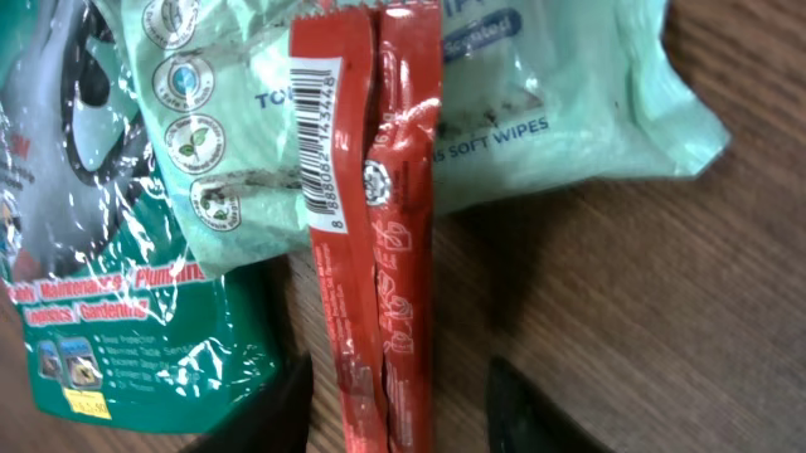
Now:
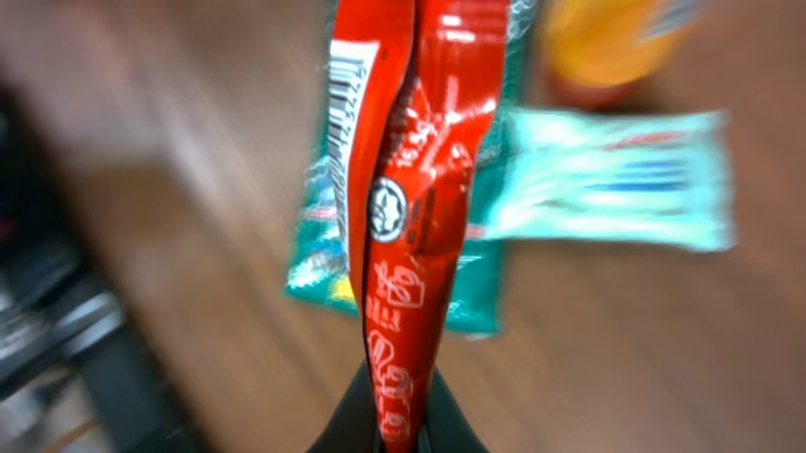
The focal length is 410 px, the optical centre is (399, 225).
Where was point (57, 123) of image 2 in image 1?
out of view
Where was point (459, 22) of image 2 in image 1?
moved
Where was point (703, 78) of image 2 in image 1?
out of view
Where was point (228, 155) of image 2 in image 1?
out of view
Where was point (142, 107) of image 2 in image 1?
out of view
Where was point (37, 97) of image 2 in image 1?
out of view
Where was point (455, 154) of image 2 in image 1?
moved
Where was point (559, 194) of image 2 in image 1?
[274, 151]
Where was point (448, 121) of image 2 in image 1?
moved
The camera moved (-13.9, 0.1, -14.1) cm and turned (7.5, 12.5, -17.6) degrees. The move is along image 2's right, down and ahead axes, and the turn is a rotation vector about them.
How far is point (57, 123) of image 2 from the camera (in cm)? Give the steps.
Same point in image 1: out of view, so can't triangulate
Depth ~ 33.3 cm
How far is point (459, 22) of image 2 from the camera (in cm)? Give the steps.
Same point in image 1: it moved, so can't triangulate
Depth ~ 4.8 cm
